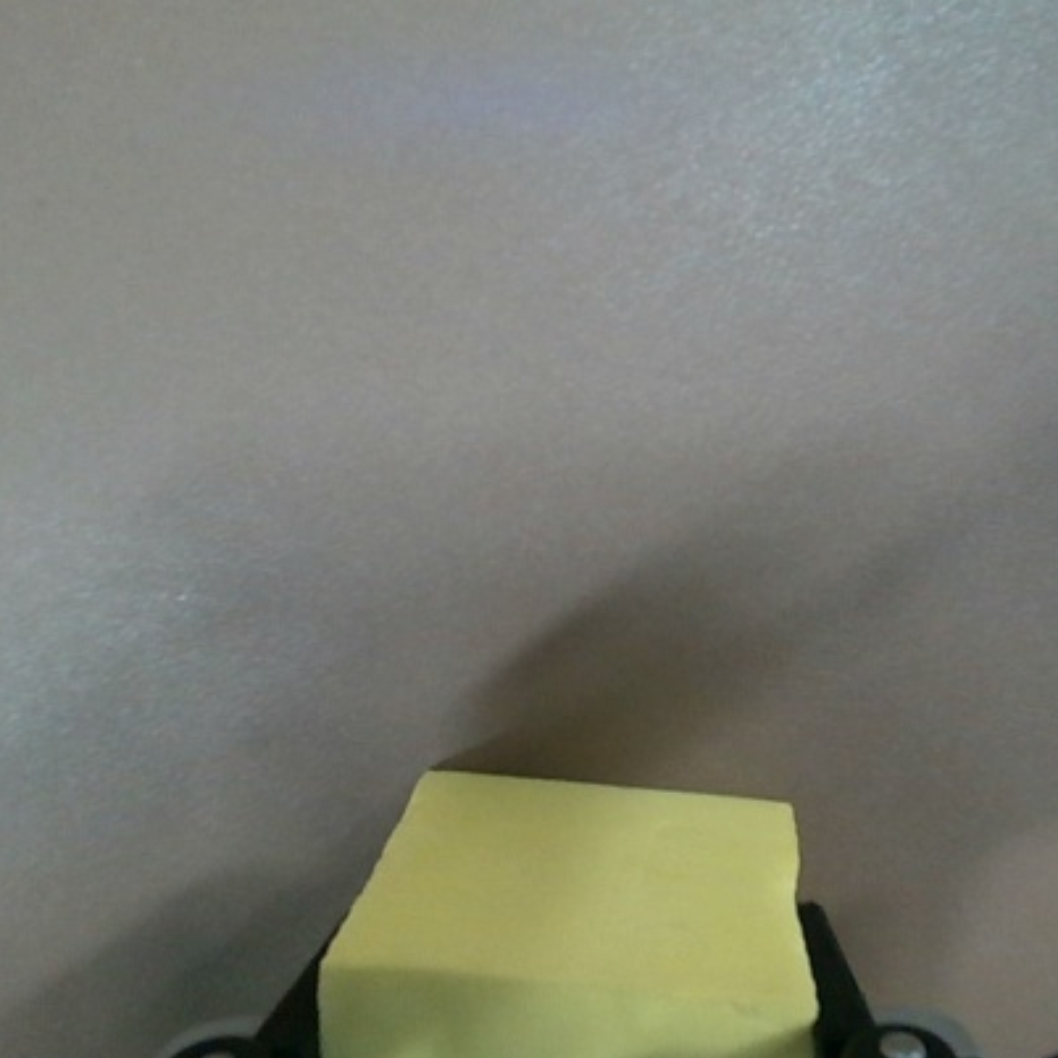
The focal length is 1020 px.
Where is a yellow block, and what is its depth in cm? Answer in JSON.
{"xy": [569, 1001], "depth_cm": 11.9}
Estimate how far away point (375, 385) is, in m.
0.162
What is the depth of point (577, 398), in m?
0.163
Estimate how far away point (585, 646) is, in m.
0.171
